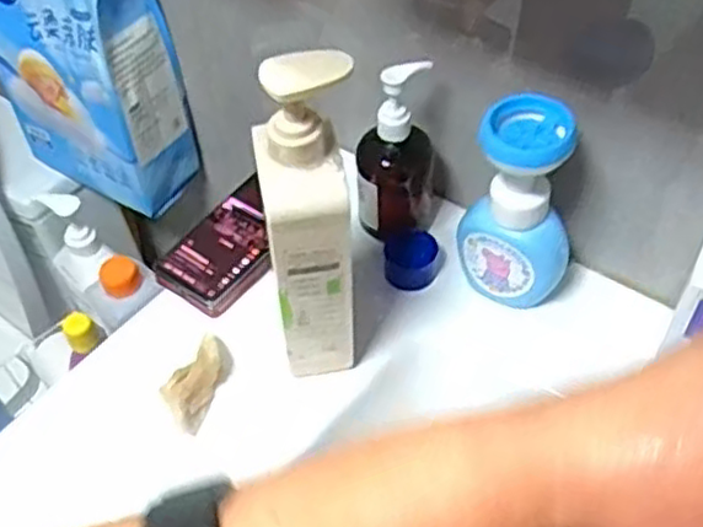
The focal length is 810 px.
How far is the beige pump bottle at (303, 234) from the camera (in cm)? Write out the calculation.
Edge pixels: (299, 51), (301, 377)
Real span ≈ 22.8 cm
Span in pixels = √((301 - 299)² + (377 - 51)²) = 326 px
Distance from the camera = focal length · real span / span in pixels = 810 · 22.8 / 326 = 56.7 cm
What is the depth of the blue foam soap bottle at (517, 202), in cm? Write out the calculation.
Edge pixels: (525, 93), (511, 308)
Real span ≈ 16.7 cm
Span in pixels = √((525 - 511)² + (308 - 93)²) = 215 px
Distance from the camera = focal length · real span / span in pixels = 810 · 16.7 / 215 = 62.9 cm
